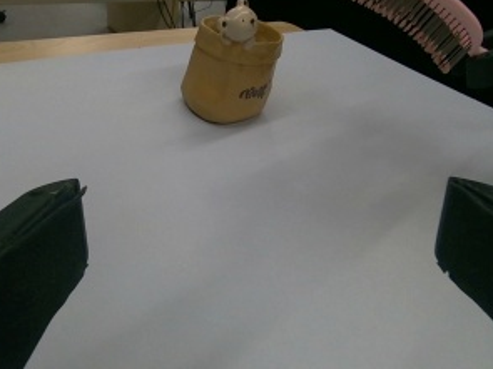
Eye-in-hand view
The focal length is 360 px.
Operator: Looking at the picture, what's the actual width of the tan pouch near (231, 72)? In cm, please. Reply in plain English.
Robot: The tan pouch near (231, 72) is approximately 7.4 cm in width.
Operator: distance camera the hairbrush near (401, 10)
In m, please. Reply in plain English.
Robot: The hairbrush near (401, 10) lies at roughly 0.235 m from the camera.
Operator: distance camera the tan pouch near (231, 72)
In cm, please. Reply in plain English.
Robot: From where the picture was taken, the tan pouch near (231, 72) is about 30.2 cm away.
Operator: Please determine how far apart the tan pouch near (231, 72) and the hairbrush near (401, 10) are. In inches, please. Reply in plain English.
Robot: Taking depth into account, the tan pouch near (231, 72) and the hairbrush near (401, 10) are 5.1 in apart.
